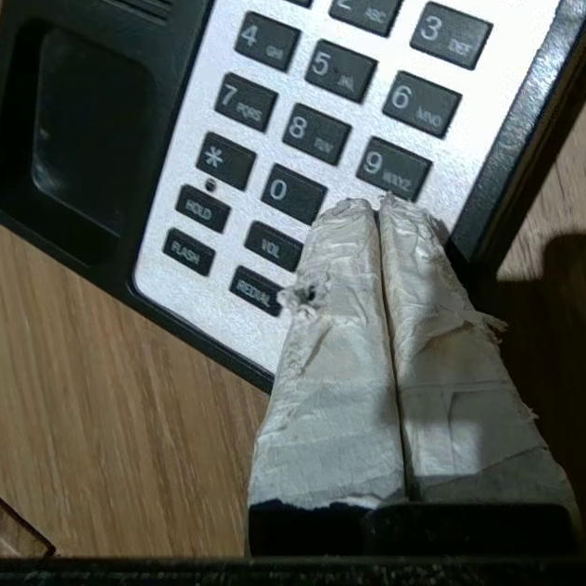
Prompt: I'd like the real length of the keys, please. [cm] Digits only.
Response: 1.5

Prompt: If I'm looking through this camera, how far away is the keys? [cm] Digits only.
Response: 13.5

